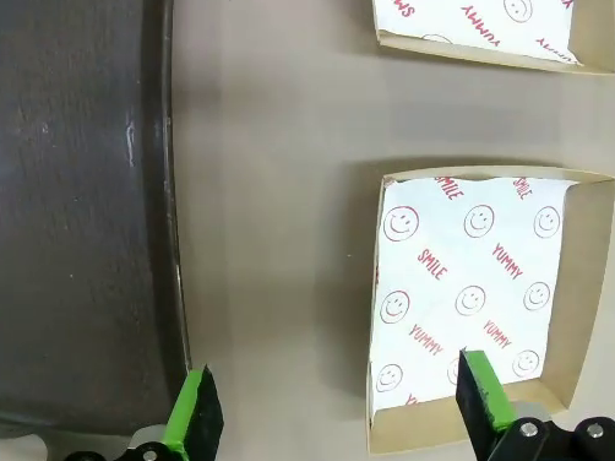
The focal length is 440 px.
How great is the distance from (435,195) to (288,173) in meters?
0.072

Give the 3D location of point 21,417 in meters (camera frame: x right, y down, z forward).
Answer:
(-0.170, 0.109, 0.207)

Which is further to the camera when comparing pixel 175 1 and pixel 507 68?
pixel 507 68

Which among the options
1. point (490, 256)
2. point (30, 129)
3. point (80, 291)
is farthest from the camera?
point (490, 256)

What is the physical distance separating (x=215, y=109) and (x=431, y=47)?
0.098 meters

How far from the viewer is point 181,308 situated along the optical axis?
0.206m

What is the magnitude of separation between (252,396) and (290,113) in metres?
0.146

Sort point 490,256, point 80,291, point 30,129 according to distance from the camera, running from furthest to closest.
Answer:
point 490,256
point 80,291
point 30,129

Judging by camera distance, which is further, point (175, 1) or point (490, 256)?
point (490, 256)

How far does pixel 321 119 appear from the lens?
195mm

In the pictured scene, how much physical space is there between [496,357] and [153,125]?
225 mm

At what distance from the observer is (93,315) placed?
0.198 m

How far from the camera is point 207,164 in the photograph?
193 millimetres

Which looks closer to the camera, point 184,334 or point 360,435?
point 184,334

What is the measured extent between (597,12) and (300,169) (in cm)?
18.1

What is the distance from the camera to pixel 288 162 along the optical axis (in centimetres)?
19.8

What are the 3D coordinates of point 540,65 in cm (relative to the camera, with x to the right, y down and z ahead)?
(10.9, -7.8, 17.9)

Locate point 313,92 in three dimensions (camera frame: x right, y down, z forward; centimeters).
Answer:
(0.2, -6.1, 19.1)

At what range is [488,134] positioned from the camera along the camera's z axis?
0.207 m

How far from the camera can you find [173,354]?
209 millimetres

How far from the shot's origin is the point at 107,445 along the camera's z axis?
212 mm

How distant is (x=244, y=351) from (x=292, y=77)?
0.134 m

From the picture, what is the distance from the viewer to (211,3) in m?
0.175
